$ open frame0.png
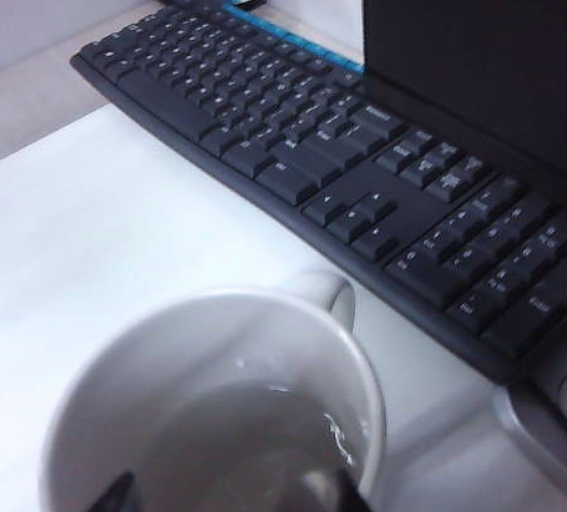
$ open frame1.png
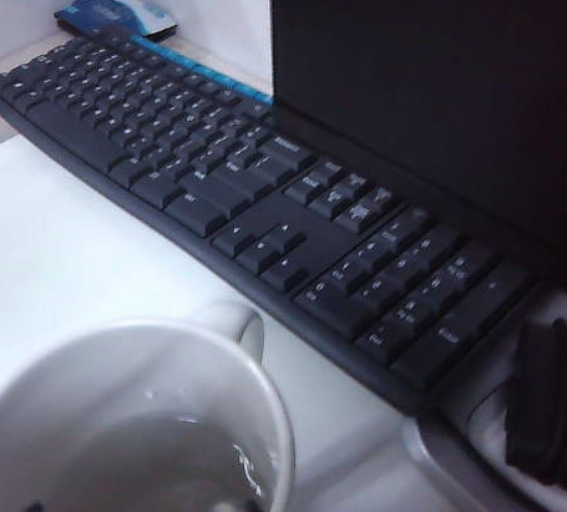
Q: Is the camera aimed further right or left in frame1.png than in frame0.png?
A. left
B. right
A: B
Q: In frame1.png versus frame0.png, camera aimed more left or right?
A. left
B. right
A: B
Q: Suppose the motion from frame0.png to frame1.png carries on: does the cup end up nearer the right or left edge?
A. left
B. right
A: A
